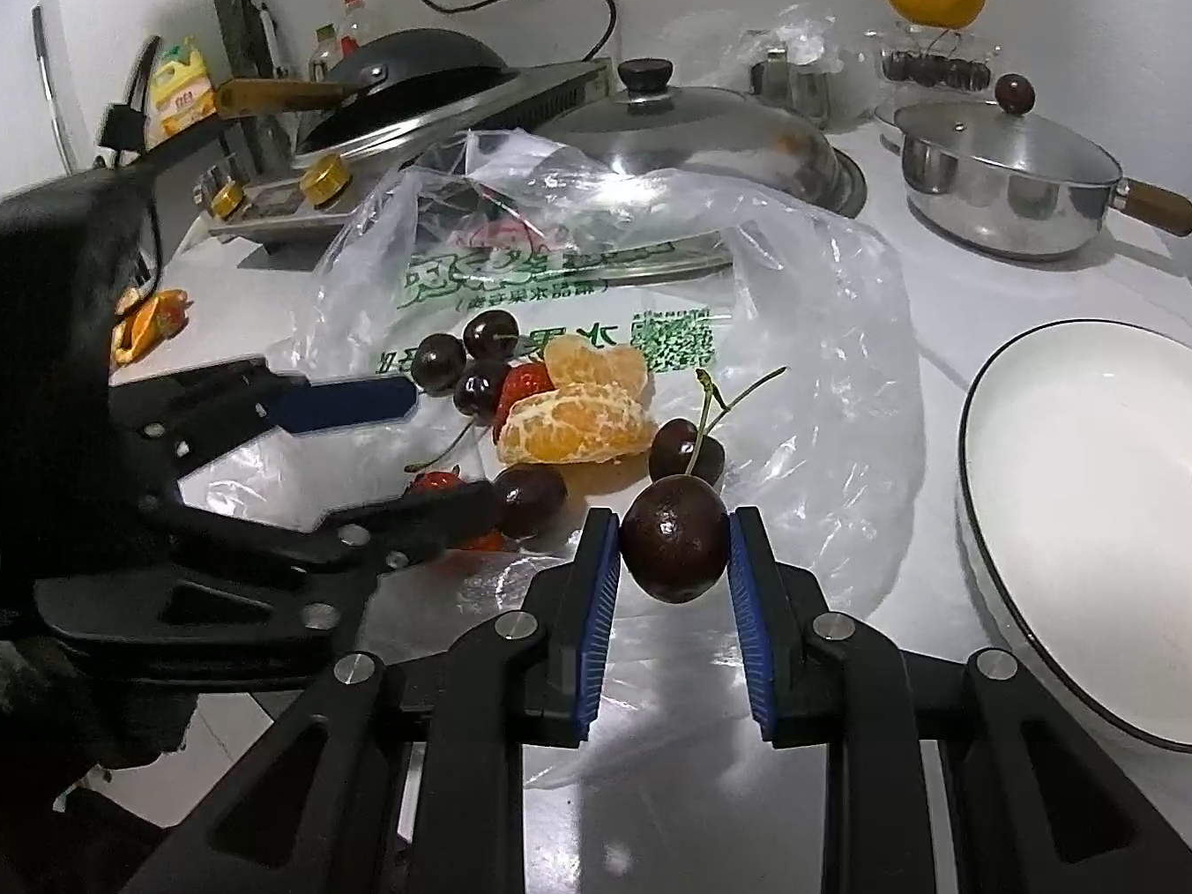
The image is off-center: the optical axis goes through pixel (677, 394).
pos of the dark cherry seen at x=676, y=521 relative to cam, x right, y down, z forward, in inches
(0.0, 1.2, 4.4)
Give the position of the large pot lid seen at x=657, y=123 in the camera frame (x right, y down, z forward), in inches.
(-0.4, -7.0, 13.7)
